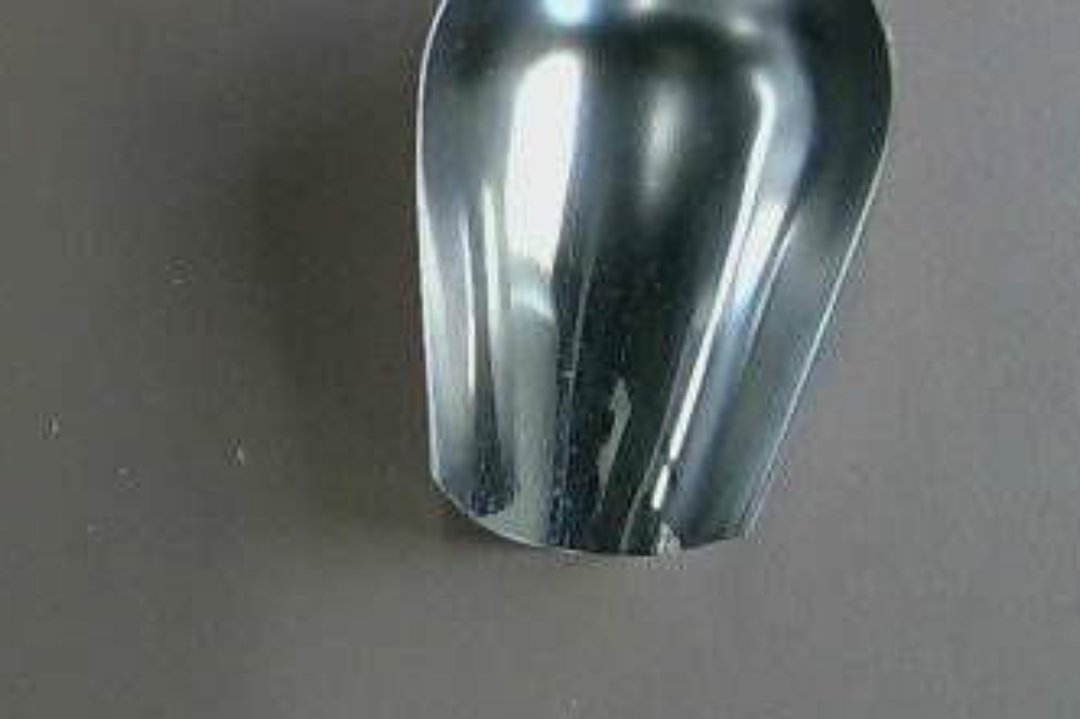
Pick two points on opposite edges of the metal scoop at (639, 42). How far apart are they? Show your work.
Actual span ≈ 9.2 cm
Opposite edges: (427, 42), (886, 42)
Span in the image = 886 - 427 = 459 px
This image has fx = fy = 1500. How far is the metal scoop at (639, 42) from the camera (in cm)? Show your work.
Distance from the camera = focal length · actual span / span in the image = 1500 · 9.2 / 459 = 30.1 cm
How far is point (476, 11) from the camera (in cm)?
30.7
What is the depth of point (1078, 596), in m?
0.333
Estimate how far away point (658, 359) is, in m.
0.320
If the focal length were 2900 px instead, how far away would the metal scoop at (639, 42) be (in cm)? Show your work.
Distance from the camera = focal length · actual span / span in the image = 2900 · 9.2 / 459 = 58.1 cm
